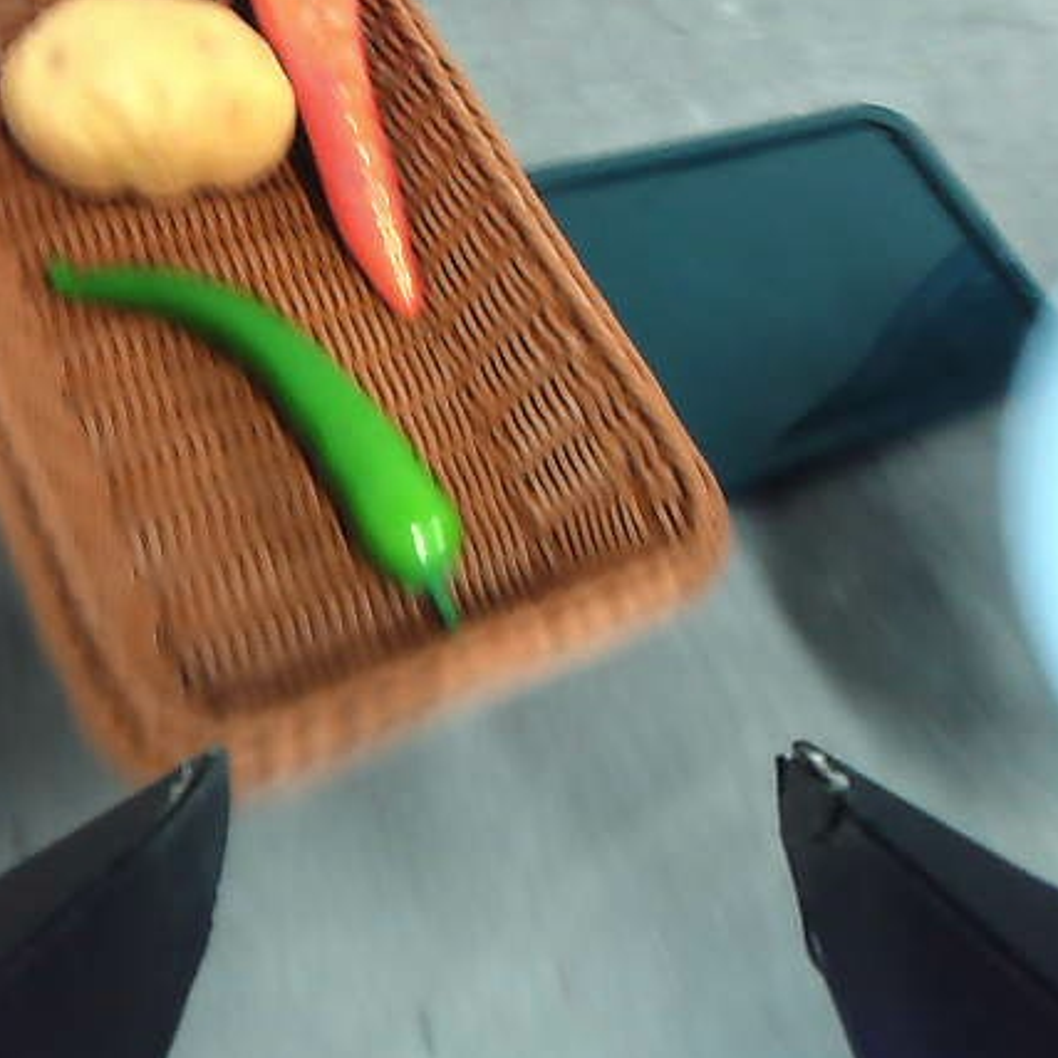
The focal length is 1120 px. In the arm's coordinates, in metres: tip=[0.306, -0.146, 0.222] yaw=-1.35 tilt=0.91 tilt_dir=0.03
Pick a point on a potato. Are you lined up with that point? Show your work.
Potato: at (149, 90)
Going straight down, the gripper lands at: (325, 1034)
Gap right in the picture ~ -0.085 m
Gap up in the picture ~ 0.266 m
Picture right, in the arm's axes = (cos(yaw), sin(yaw)) = (cos(-1.35), sin(-1.35)) = (0.219, -0.976)
Picture up, in the arm's axes = (-sin(yaw), cos(yaw)) = (0.976, 0.219)
Move = gap right * picture right + gap up * picture up = -0.085 * (0.219, -0.976) + 0.266 * (0.976, 0.219) = (0.241, 0.141) m
Goal = tip + move = (0.306, -0.146) + (0.241, 0.141) = (0.547, -0.005) m
Distance to move = sqrt(0.241**2 + 0.141**2) = 0.279 m
Lined up (within 0.02 m)? 0.279 >= 0.02, so no
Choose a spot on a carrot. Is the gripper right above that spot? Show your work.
Carrot: at (335, 110)
Going straight down, the gripper lands at: (325, 1034)
Gap right in the picture ~ -0.027 m
Gap up in the picture ~ 0.286 m
Picture right, in the arm's axes = (cos(yaw), sin(yaw)) = (cos(-1.35), sin(-1.35)) = (0.219, -0.976)
Picture up, in the arm's axes = (-sin(yaw), cos(yaw)) = (0.976, 0.219)
Move = gap right * picture right + gap up * picture up = -0.027 * (0.219, -0.976) + 0.286 * (0.976, 0.219) = (0.273, 0.089) m
Goal = tip + move = (0.306, -0.146) + (0.273, 0.089) = (0.579, -0.057) m
Distance to move = sqrt(0.273**2 + 0.089**2) = 0.287 m
Lined up (within 0.02 m)? 0.287 >= 0.02, so no
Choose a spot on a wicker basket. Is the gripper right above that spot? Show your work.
Wicker basket: at (578, 382)
Going straight down, the gripper lands at: (325, 1034)
Gap right in the picture ~ 0.061 m
Gap up in the picture ~ 0.192 m
Picture right, in the arm's axes = (cos(yaw), sin(yaw)) = (cos(-1.35), sin(-1.35)) = (0.219, -0.976)
Picture up, in the arm's axes = (-sin(yaw), cos(yaw)) = (0.976, 0.219)
Move = gap right * picture right + gap up * picture up = 0.061 * (0.219, -0.976) + 0.192 * (0.976, 0.219) = (0.201, -0.017) m
Goal = tip + move = (0.306, -0.146) + (0.201, -0.017) = (0.507, -0.163) m
Distance to move = sqrt(0.201**2 + (-0.017)**2) = 0.202 m
Lined up (within 0.02 m)? 0.202 >= 0.02, so no
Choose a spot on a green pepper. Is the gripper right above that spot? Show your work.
Green pepper: at (293, 400)
Going straight down, the gripper lands at: (325, 1034)
Gap right in the picture ~ -0.030 m
Gap up in the picture ~ 0.179 m
Picture right, in the arm's axes = (cos(yaw), sin(yaw)) = (cos(-1.35), sin(-1.35)) = (0.219, -0.976)
Picture up, in the arm's axes = (-sin(yaw), cos(yaw)) = (0.976, 0.219)
Move = gap right * picture right + gap up * picture up = -0.030 * (0.219, -0.976) + 0.179 * (0.976, 0.219) = (0.168, 0.068) m
Goal = tip + move = (0.306, -0.146) + (0.168, 0.068) = (0.474, -0.078) m
Distance to move = sqrt(0.168**2 + 0.068**2) = 0.181 m
Lined up (within 0.02 m)? 0.181 >= 0.02, so no
